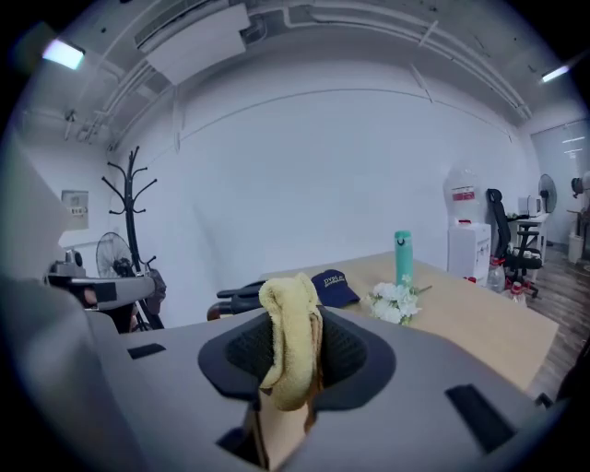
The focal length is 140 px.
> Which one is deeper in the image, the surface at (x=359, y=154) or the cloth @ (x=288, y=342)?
The surface at (x=359, y=154)
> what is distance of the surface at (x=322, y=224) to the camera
101.4 centimeters
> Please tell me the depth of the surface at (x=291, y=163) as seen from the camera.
100.0 centimeters
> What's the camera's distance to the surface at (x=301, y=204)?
101.6 centimeters
